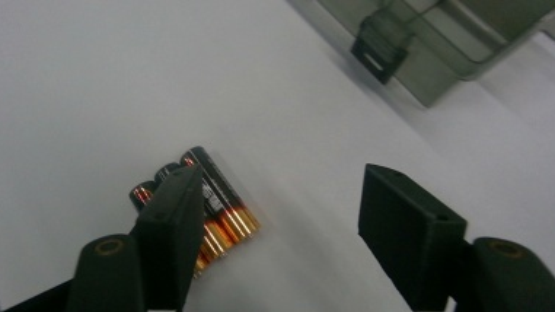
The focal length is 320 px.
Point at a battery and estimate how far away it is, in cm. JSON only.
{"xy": [226, 207], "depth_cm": 14.4}
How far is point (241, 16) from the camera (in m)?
0.19
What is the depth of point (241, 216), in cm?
14.4
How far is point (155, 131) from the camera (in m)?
0.17
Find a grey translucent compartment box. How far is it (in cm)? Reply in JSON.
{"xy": [430, 43], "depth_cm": 13.4}
